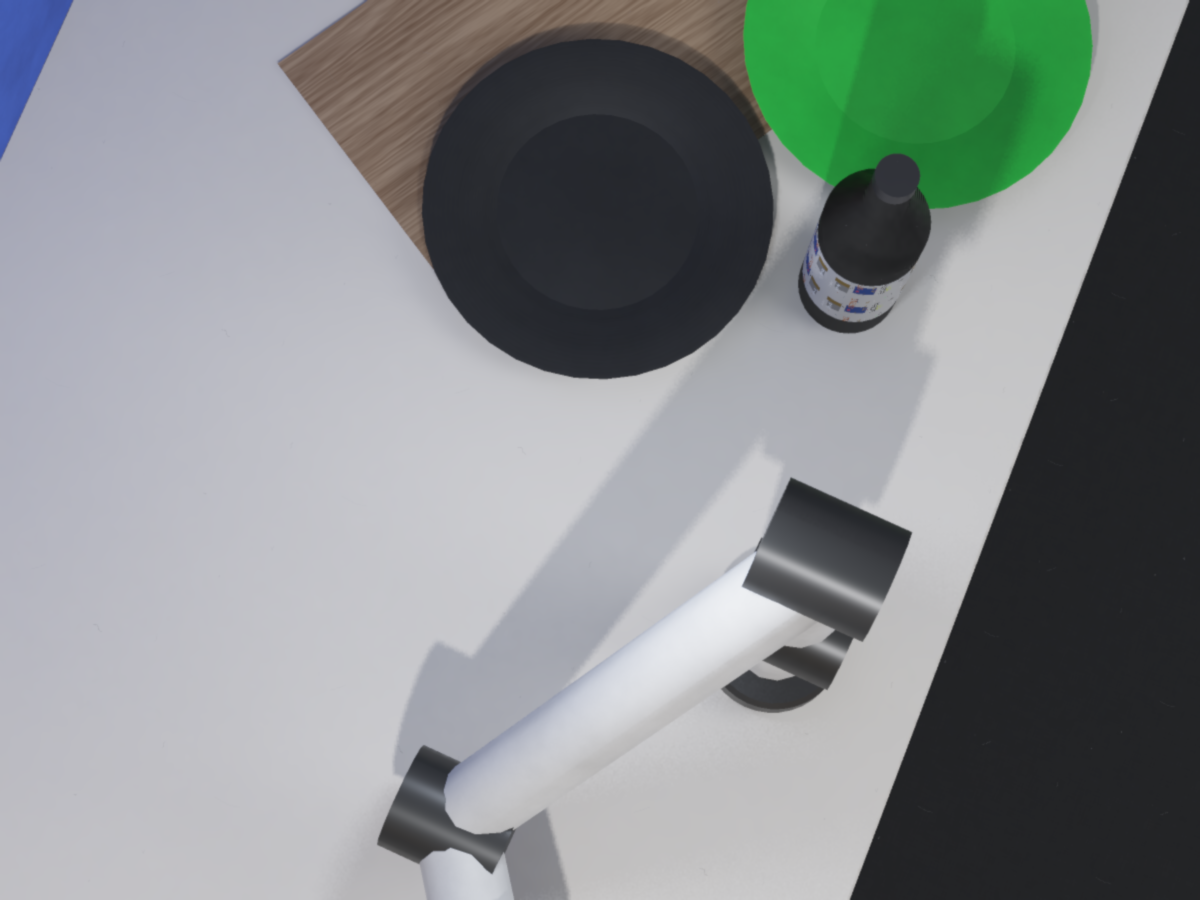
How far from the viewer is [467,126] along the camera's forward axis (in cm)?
221.0

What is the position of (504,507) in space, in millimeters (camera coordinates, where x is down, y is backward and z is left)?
(43, -2173, 71)

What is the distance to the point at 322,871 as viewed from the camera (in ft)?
6.96

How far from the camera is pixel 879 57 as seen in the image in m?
2.24

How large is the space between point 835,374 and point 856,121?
0.20 m

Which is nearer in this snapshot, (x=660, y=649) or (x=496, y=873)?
(x=660, y=649)

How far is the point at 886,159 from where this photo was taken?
1.92 meters

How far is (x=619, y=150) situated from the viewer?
7.282ft

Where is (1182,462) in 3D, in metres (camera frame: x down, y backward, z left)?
(0.013, -3.113, -0.622)

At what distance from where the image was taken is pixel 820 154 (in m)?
2.21

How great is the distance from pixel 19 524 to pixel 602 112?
21.13 inches

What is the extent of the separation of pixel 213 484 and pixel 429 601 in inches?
7.22

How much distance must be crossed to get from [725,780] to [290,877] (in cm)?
32.5

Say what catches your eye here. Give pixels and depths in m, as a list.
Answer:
- bottle (865, 246): 1.999 m

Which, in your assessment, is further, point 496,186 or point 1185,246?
point 1185,246

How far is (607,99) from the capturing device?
2.22 m

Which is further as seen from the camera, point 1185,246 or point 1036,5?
point 1185,246

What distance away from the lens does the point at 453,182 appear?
2203 millimetres
